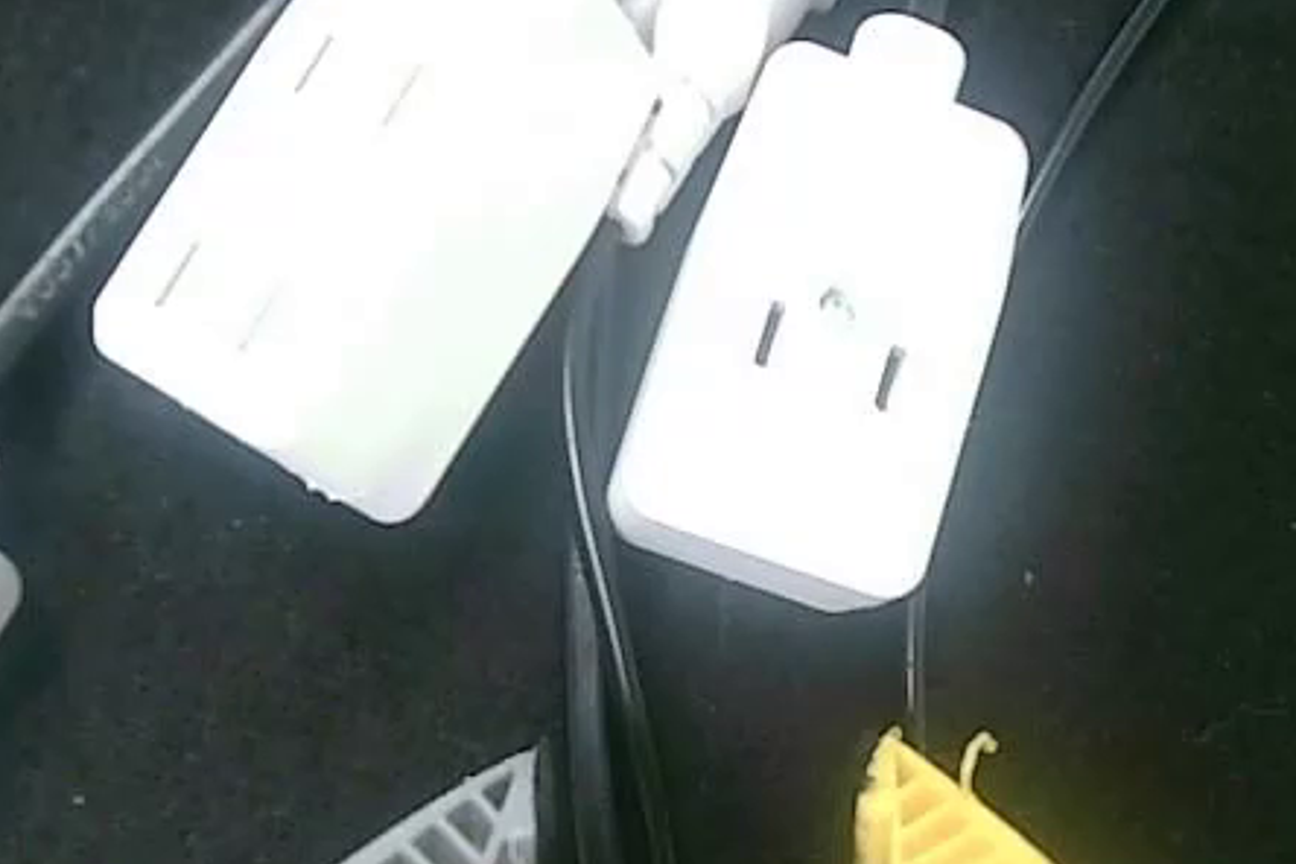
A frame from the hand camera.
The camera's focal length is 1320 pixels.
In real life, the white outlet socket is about 6 centimeters long.
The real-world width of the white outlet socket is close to 3 centimeters.
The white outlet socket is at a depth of 13 centimeters.
